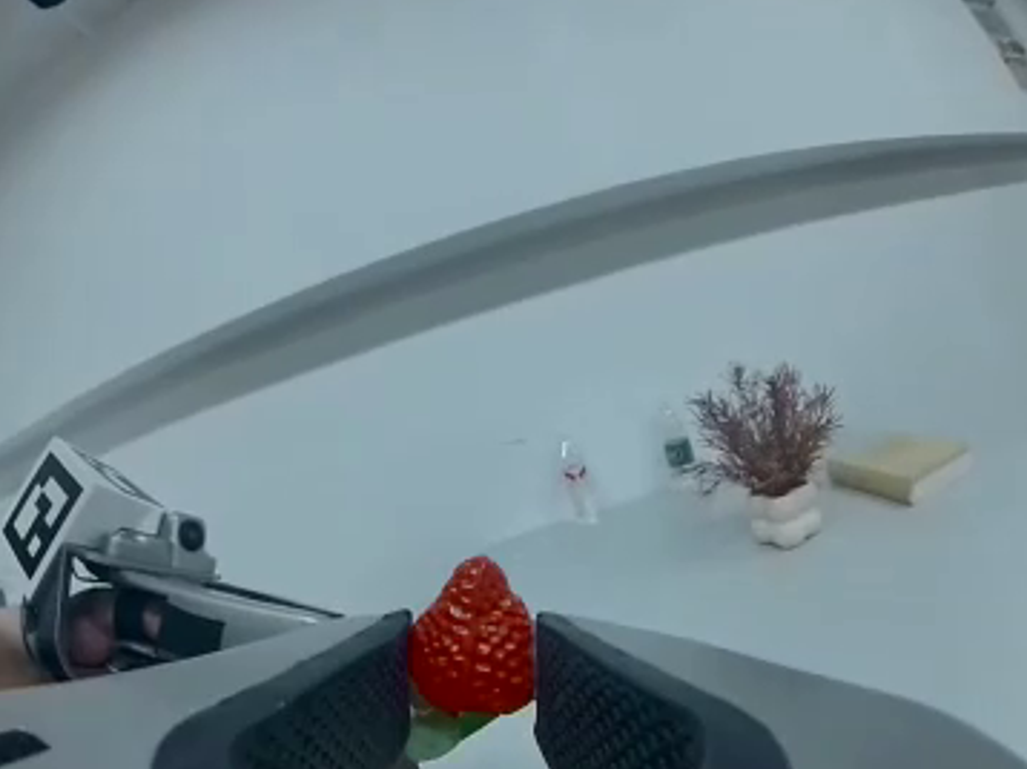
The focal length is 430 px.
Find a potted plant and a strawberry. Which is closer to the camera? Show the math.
Potted plant: at (767, 426), depth: about 52.7 cm
Strawberry: at (471, 641), depth: about 8.8 cm
Compare the depths: 8.8 < 52.7
Answer: strawberry
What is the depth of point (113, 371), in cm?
102.1
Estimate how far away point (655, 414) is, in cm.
103.1
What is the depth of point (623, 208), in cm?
100.6
